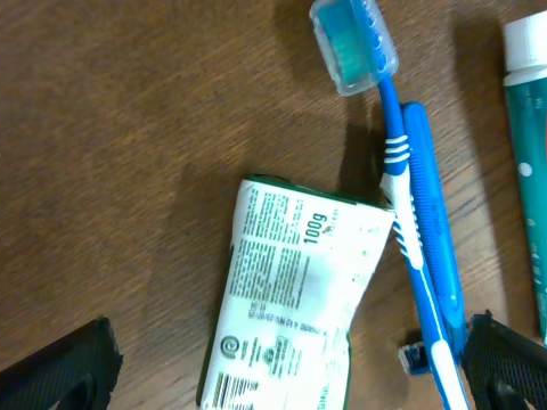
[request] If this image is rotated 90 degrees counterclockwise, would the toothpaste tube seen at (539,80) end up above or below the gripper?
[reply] above
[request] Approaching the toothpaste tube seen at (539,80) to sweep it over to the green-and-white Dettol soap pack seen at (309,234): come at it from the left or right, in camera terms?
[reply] right
